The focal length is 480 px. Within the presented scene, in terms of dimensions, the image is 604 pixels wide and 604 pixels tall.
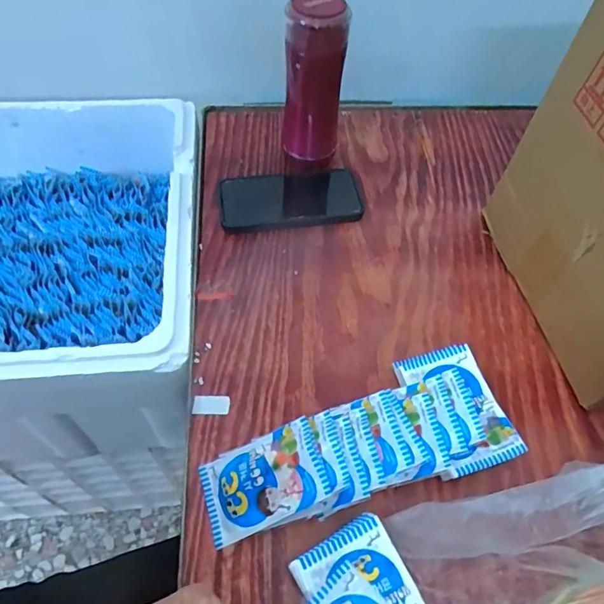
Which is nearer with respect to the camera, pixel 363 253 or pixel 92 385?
pixel 92 385

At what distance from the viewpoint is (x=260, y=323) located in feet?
1.62

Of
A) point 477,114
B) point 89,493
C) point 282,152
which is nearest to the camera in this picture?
point 282,152

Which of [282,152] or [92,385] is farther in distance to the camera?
[282,152]

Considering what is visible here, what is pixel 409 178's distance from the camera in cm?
62.2

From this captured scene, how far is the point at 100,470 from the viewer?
0.76 meters

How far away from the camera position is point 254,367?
0.47 m

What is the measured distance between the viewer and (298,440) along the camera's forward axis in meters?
0.38

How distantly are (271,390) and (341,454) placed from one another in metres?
0.10

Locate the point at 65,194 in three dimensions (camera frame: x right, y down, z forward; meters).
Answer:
(-0.355, -0.161, 0.727)

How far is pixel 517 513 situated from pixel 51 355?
1.303 ft

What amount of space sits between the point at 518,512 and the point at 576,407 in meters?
0.18

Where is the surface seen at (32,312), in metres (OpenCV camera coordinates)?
(-0.332, 0.013, 0.598)

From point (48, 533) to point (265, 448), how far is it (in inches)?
31.46

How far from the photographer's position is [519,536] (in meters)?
0.32

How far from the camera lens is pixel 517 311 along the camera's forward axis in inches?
20.31

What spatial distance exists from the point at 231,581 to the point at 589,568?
25.9 centimetres

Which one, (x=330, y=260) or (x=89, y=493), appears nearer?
(x=330, y=260)

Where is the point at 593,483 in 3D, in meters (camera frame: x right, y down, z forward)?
(0.184, 0.115, 0.307)

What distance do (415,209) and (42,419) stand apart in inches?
18.93

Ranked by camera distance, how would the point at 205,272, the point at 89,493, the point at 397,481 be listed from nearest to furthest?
the point at 397,481, the point at 205,272, the point at 89,493

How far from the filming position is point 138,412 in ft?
1.68

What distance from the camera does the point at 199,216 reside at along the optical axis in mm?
572
